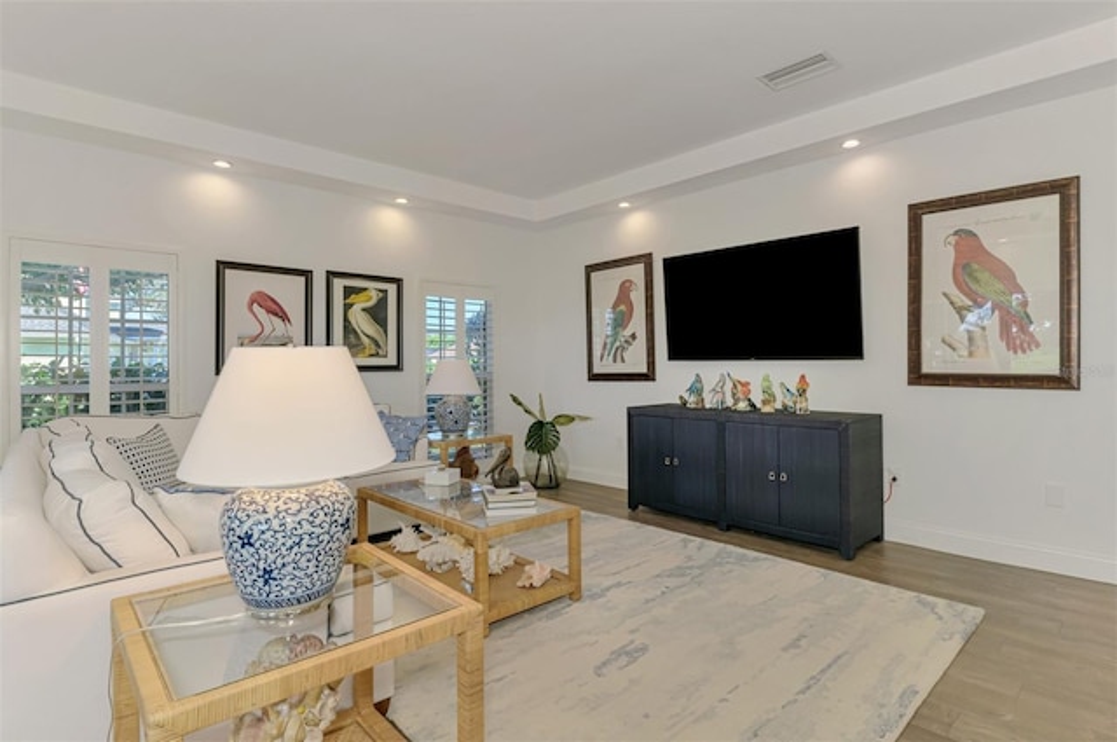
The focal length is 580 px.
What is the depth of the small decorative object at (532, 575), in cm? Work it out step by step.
Endpoints: (520, 575), (552, 575)
Actual span: about 15.5 cm
Span in pixels = 552 - 520 = 32 px
Distance from the camera = focal length * actual span / span in pixels = 580 * 15.5 / 32 = 280.9 cm
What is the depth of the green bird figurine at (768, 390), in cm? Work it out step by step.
Endpoints: (769, 374), (767, 412)
Actual span: about 26.7 cm
Span in pixels = sqrt((769 - 767)^2 + (412 - 374)^2) = 38 px
Distance from the camera = focal length * actual span / span in pixels = 580 * 26.7 / 38 = 407.5 cm
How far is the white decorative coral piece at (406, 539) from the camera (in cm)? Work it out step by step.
Endpoints: (389, 541), (423, 542)
Actual span: about 19.2 cm
Span in pixels = sqrt((423 - 389)^2 + (542 - 541)^2) = 34 px
Distance from the camera = focal length * actual span / span in pixels = 580 * 19.2 / 34 = 327.5 cm
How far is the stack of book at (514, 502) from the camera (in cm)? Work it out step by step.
Endpoints: (484, 502), (537, 497)
Actual span: about 26.4 cm
Span in pixels = sqrt((537 - 484)^2 + (502 - 497)^2) = 53 px
Distance from the camera = focal length * actual span / span in pixels = 580 * 26.4 / 53 = 288.9 cm
